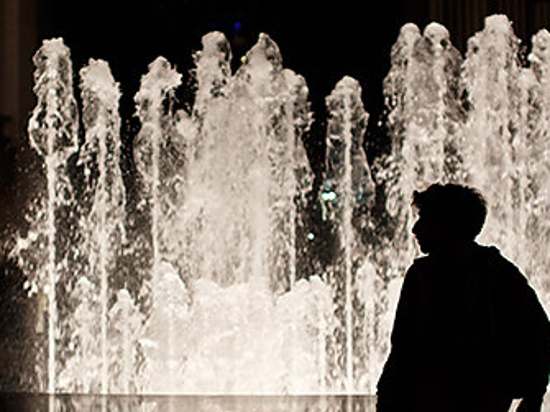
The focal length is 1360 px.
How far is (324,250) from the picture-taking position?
60140mm

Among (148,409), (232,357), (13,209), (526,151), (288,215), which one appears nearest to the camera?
(148,409)

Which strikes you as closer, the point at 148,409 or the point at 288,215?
the point at 148,409

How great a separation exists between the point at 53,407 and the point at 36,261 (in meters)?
32.2

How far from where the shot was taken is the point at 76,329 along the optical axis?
817 inches

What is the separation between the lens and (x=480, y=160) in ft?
80.0

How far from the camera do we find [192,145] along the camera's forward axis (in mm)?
19591

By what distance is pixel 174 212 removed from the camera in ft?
82.3

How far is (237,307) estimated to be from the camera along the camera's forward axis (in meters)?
14.2

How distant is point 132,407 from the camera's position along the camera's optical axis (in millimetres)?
6720

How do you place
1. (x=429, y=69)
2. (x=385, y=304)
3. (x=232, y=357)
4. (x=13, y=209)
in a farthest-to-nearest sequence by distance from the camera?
(x=429, y=69), (x=13, y=209), (x=385, y=304), (x=232, y=357)

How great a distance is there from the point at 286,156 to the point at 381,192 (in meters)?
41.7

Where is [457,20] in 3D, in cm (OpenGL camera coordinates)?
(628, 639, -4770)

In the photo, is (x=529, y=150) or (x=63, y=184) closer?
(x=529, y=150)

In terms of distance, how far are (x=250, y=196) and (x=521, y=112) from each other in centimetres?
660

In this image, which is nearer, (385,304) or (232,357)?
(232,357)

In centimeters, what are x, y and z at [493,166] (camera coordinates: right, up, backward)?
(396, 71, -2497)

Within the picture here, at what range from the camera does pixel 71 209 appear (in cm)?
3651

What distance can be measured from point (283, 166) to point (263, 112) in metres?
0.83

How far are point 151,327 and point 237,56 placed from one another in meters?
45.9

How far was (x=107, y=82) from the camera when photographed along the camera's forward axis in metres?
24.9

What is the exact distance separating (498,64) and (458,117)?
24.8ft

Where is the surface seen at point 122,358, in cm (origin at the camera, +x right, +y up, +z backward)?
(-172, -172, -1521)
